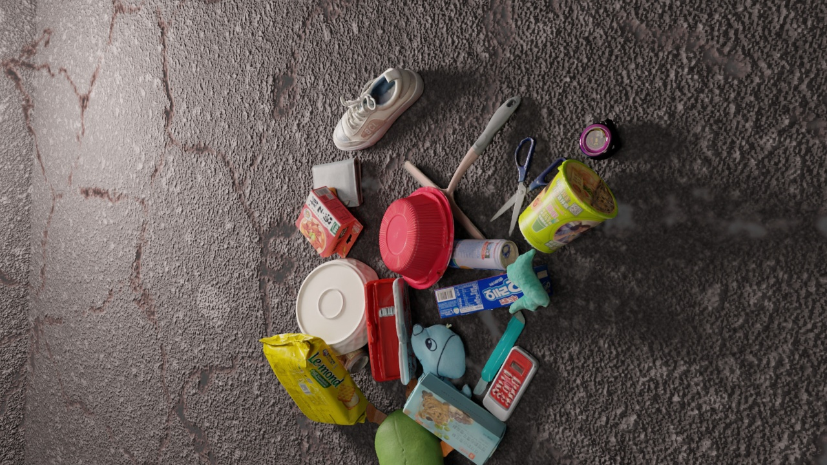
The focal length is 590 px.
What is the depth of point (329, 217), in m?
1.232
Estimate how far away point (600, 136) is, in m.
0.889
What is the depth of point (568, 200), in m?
0.865
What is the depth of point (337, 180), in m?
1.248
